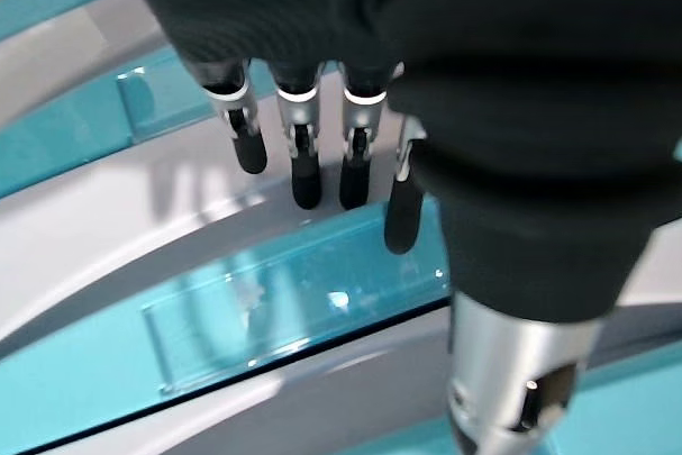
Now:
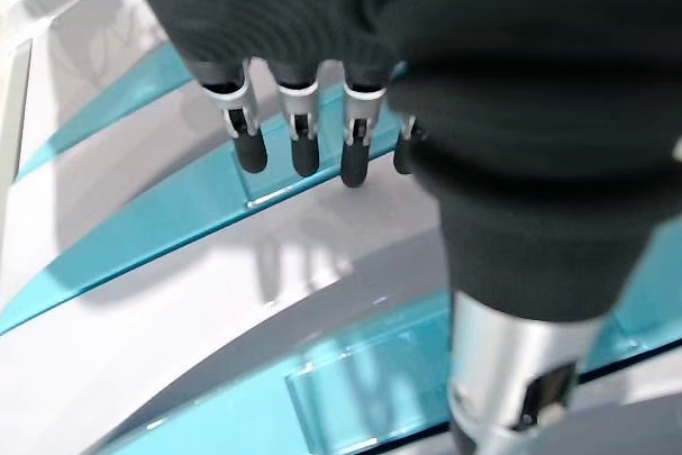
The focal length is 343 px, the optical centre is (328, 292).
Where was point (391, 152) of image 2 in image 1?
hidden
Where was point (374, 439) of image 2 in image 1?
[238, 356]
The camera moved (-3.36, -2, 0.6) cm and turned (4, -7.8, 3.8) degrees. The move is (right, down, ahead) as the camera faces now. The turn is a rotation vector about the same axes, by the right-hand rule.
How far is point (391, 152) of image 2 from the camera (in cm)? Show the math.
Same point in image 1: hidden, so can't triangulate
Depth: about 19.4 cm
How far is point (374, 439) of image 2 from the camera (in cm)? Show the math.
Same point in image 1: (238, 356)
Lens distortion: small
Without the rotation = (238, 356) rotated by (-4, 7.8, -3.8) degrees = (291, 383)
Shift in x = 291 - 374 = -83 px
Pixels from centre = 291 - 328 = -37 px
Depth = (focal length * move right - pixels from centre * move ahead) / shift = (343 * (-3.36) - (-37) * 0.6) / (-83) = (-1152.48 - (-22.2)) / (-83) = -1130.28 / (-83) = 13.6 cm
